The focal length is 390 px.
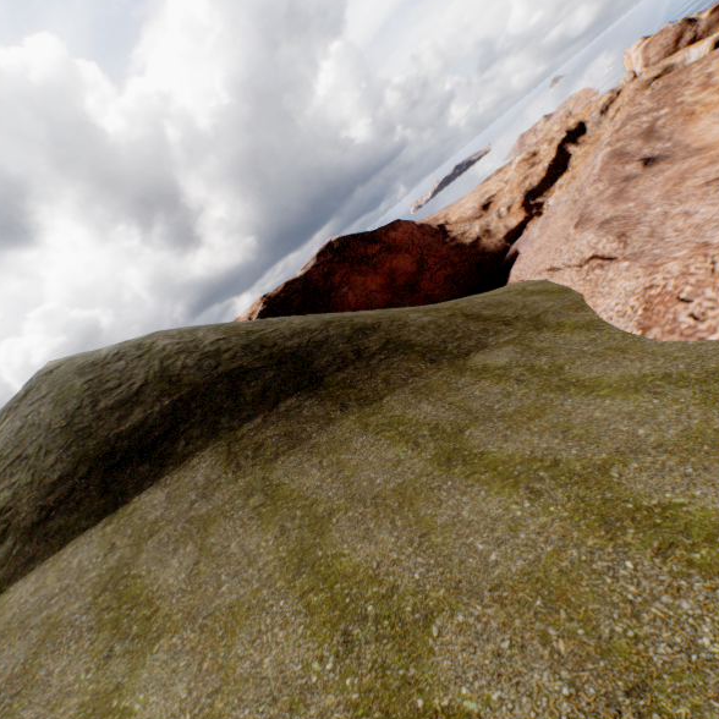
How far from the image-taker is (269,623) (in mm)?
5231

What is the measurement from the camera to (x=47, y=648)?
22.2 feet

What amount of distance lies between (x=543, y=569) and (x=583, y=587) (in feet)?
1.47

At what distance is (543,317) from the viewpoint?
507 inches

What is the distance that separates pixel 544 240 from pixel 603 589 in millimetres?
24762

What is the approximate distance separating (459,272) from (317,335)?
1858 cm

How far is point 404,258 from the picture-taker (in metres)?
29.4

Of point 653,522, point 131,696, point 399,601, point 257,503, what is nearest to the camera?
point 653,522

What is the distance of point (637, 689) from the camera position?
291 cm

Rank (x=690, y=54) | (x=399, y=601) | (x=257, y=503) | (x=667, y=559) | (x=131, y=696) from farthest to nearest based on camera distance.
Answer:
(x=690, y=54), (x=257, y=503), (x=131, y=696), (x=399, y=601), (x=667, y=559)

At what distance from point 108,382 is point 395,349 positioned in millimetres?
10337

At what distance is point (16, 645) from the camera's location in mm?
7189

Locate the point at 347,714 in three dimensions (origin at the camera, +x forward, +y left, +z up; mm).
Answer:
(3633, 109, -3306)

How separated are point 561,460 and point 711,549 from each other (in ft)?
7.88

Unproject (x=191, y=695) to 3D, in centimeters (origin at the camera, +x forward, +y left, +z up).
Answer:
(465, 201, -400)

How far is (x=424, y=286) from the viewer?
28939 mm

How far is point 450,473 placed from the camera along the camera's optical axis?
690 centimetres

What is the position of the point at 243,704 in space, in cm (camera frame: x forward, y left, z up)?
(417, 124, -369)

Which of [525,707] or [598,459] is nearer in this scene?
[525,707]

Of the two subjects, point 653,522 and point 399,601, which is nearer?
point 653,522

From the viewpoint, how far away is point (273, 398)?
11.8 meters

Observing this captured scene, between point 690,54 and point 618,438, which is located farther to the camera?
point 690,54

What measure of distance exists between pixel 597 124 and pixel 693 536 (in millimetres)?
48011
